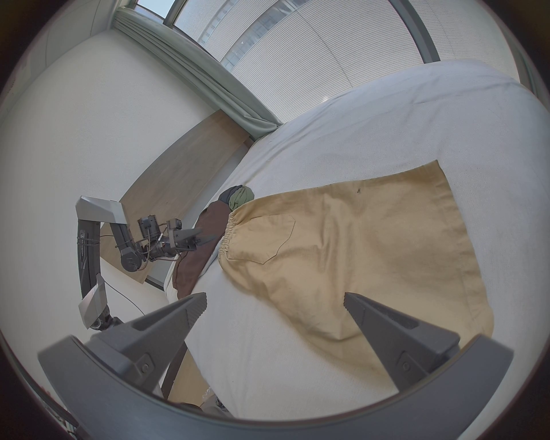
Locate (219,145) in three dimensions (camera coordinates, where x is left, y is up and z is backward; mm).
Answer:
(451, 627, -1120)

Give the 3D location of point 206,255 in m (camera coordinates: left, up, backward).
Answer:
(0.225, -0.115, -0.464)

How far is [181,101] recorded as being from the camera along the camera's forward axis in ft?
3.042

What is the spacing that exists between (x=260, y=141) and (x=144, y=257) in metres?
1.184

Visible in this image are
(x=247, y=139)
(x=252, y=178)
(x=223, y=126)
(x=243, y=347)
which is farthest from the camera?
(x=247, y=139)

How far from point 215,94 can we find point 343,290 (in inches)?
59.71

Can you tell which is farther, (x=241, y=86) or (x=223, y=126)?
(x=223, y=126)

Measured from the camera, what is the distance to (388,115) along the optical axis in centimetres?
30.1

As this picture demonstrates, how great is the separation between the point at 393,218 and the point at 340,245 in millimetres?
86

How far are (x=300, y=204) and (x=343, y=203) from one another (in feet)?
0.280

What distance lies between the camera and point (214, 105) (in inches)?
42.65

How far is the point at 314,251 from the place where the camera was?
0.719 feet

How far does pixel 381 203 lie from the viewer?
19.1 centimetres

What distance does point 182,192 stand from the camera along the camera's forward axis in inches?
35.62

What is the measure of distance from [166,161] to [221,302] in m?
1.010

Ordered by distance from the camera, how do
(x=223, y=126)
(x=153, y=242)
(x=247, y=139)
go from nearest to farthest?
(x=153, y=242)
(x=223, y=126)
(x=247, y=139)

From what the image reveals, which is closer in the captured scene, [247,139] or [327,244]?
[327,244]

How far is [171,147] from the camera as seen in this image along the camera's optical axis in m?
0.863

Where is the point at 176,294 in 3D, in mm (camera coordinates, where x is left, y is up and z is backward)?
(409, -306, -517)

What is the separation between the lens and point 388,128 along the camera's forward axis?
276mm

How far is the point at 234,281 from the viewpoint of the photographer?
12.86 inches

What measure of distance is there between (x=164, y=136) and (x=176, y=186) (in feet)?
1.390
